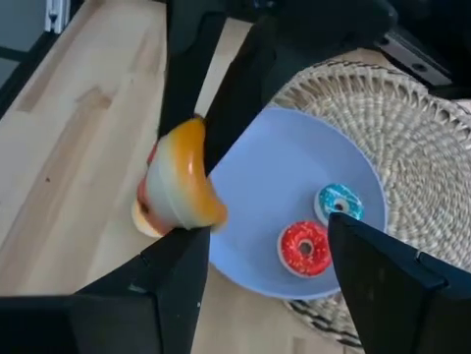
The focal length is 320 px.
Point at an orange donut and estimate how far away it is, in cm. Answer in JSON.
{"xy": [179, 177], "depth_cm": 8.7}
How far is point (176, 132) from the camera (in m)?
0.092
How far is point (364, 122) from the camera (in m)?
0.400
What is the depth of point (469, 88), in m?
0.121
